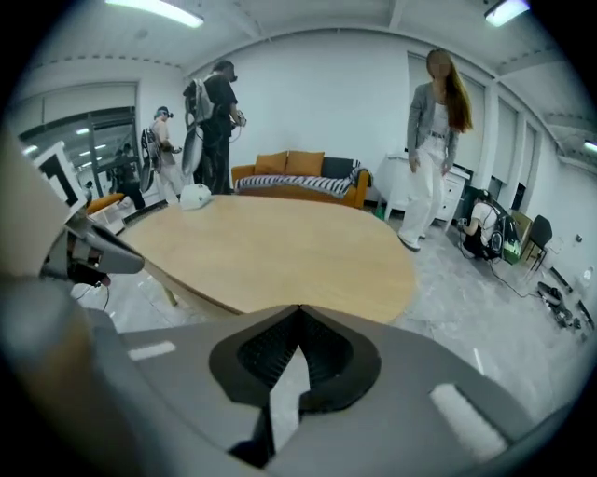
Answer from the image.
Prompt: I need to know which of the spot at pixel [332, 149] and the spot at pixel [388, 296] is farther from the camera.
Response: The spot at pixel [332, 149] is further away.

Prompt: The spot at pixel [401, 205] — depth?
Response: The depth is 1.42 m.

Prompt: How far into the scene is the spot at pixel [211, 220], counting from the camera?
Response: It's 0.42 m away.

